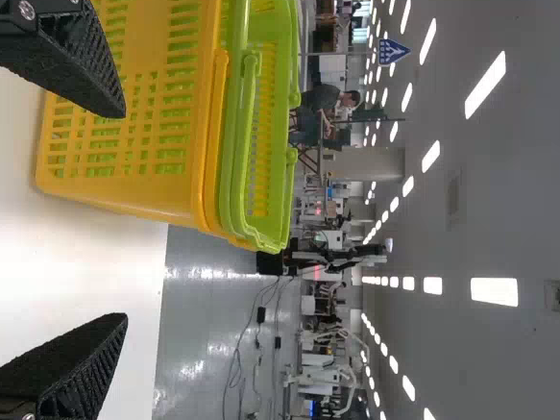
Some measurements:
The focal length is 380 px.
> how far the surface at (252, 287) from the surface at (361, 15)
Use m.
6.43
> Estimate how far from the lens the surface at (508, 170) is. Use m.
3.87
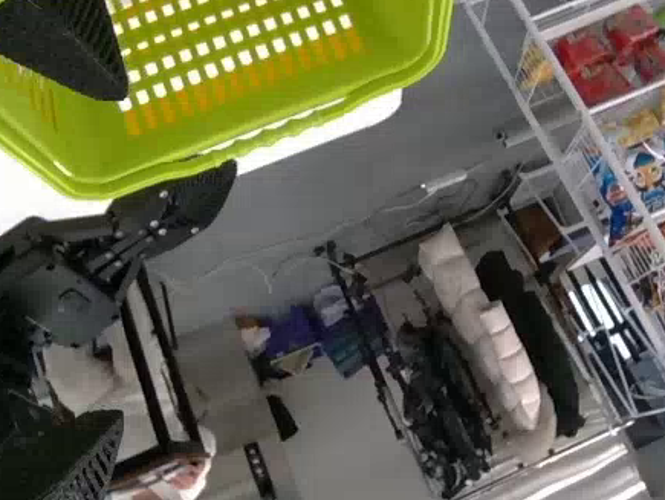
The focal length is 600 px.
> how far the surface at (422, 103) from the surface at (652, 136)
Use m.
1.13
> Estimate how far from the lens the surface at (520, 315) is. Use m.
3.26
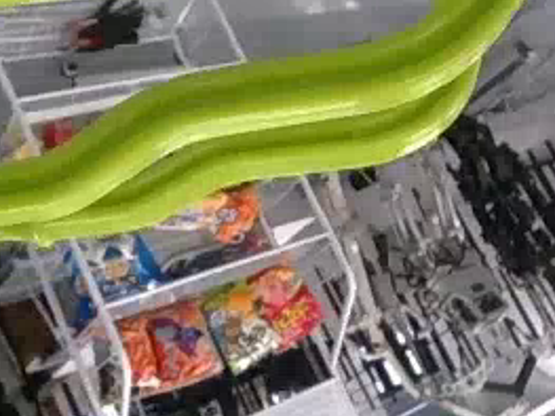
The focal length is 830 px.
> how far the surface at (203, 235) from the surface at (7, 336)
Use m.
2.18
> Estimate how far from the lens the surface at (115, 379) is. Use m.
1.96
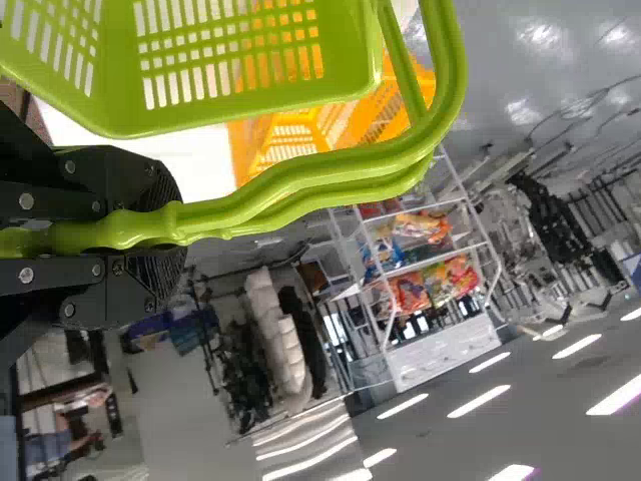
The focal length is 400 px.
> how far the surface at (467, 347) from the surface at (259, 414)
Use m.
1.94
> Estimate how far from the lens the surface at (565, 199) is. Use m.
6.77
